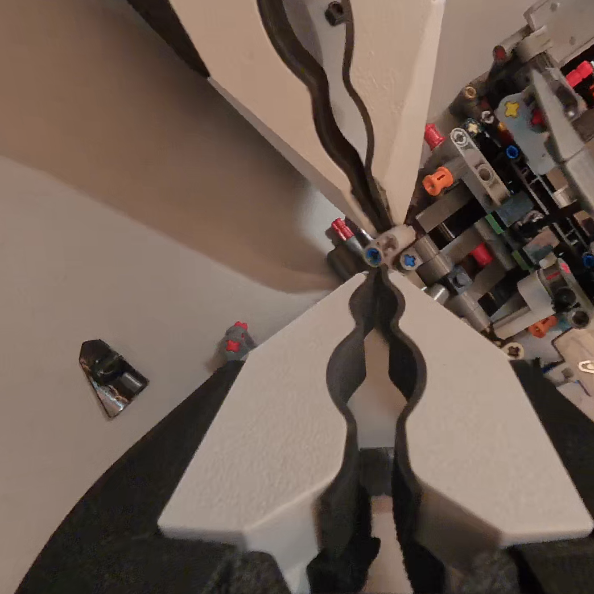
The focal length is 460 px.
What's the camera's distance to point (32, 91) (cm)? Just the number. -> 16.8
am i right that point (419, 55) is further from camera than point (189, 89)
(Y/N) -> N.
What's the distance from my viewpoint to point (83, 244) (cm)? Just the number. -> 16.0
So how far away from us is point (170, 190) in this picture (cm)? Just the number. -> 16.9
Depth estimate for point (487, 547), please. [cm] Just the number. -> 6.0
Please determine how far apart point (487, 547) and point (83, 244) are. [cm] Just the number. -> 14.6
